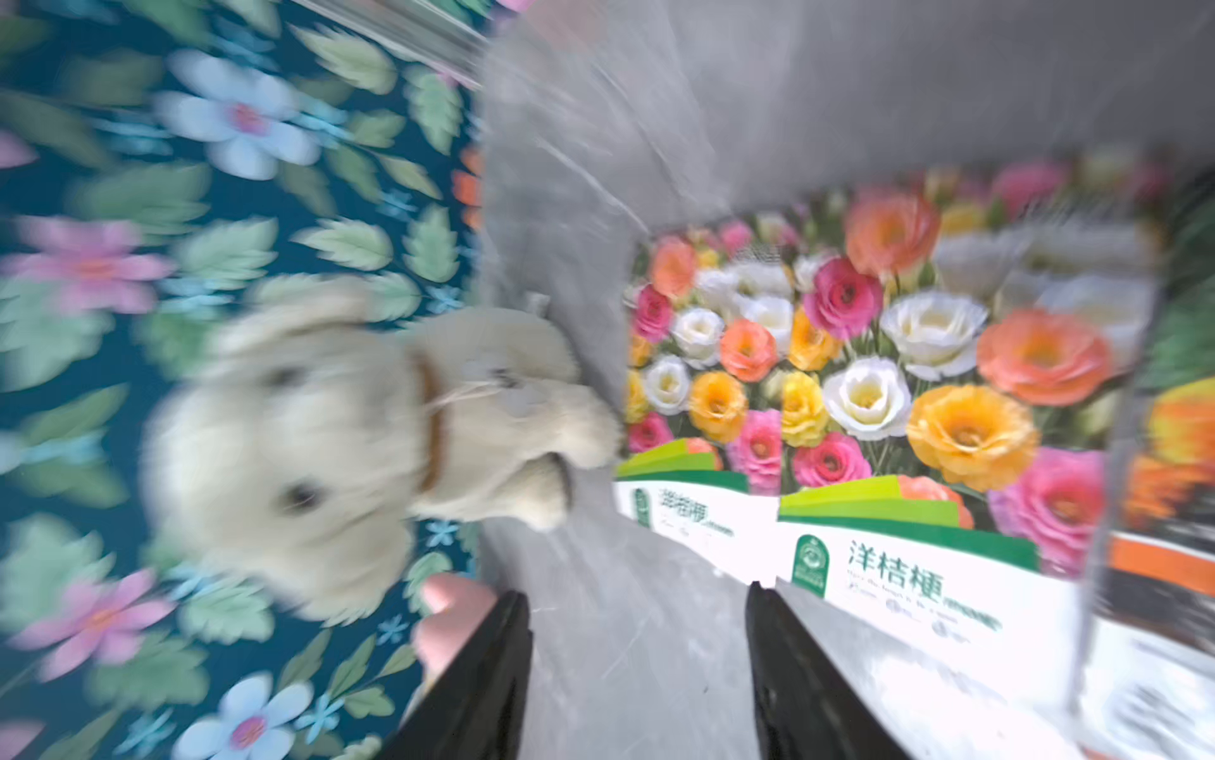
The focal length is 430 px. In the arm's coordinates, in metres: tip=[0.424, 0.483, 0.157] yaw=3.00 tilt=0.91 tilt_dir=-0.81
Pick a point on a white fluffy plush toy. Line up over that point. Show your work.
White fluffy plush toy: pixel (335, 429)
Spot straight below the gripper: (846, 511)
Error right in the image ~ -0.156 m
Error up in the image ~ 0.032 m
Image right, in the arm's axes = (cos(yaw), sin(yaw)) = (cos(3.00), sin(3.00)) = (-0.990, 0.141)
Image up, in the arm's axes = (-sin(yaw), cos(yaw)) = (-0.141, -0.990)
Move = error right * image right + error up * image up = -0.156 * (-0.990, 0.141) + 0.032 * (-0.141, -0.990) = (0.150, -0.054) m
New position = tip + move = (0.424, 0.483) + (0.150, -0.054) = (0.574, 0.429) m
Length of the move = sqrt(0.150**2 + (-0.054)**2) = 0.159 m
Already lined up (within 0.02 m)? 0.159 >= 0.02, so no
